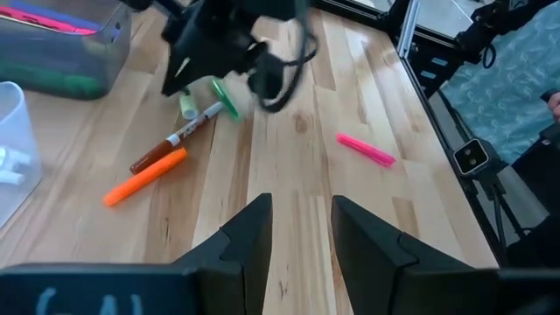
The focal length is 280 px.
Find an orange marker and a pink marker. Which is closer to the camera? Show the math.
Orange marker: at (141, 179), depth ≈ 25.6 cm
Pink marker: at (374, 153), depth ≈ 38.8 cm
Comparison: 25.6 < 38.8
Closer: orange marker
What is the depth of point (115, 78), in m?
0.326
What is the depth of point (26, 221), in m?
0.214
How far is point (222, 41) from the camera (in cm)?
25.1
